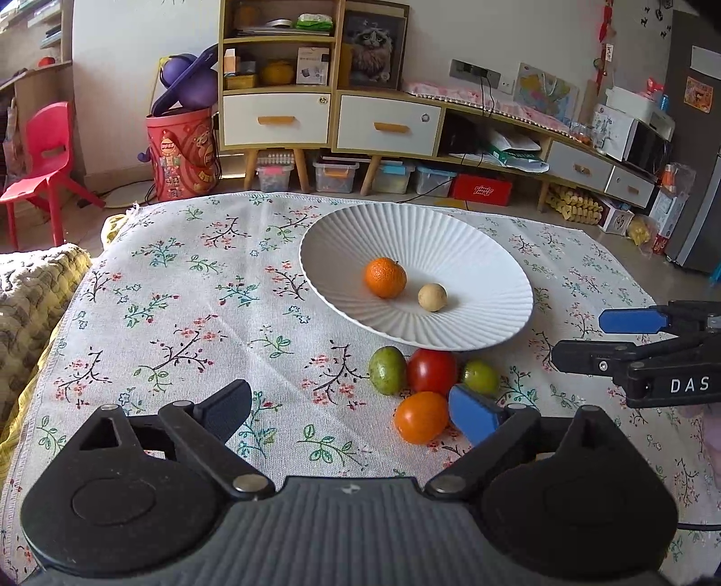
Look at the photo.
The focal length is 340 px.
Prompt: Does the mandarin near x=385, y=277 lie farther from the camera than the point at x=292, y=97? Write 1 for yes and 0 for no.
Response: 0

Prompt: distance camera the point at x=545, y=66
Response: 1.067 meters

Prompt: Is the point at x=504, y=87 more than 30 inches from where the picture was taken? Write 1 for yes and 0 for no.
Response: 1

